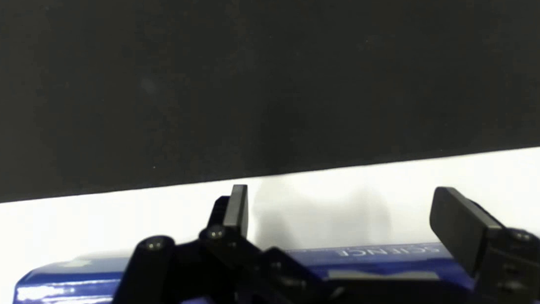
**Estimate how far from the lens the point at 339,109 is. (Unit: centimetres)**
roughly 19.3 centimetres

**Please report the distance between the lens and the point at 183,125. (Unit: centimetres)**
roughly 18.5 centimetres

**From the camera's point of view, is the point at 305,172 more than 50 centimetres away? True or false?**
false

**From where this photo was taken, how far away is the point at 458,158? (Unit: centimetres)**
roughly 20.5 centimetres

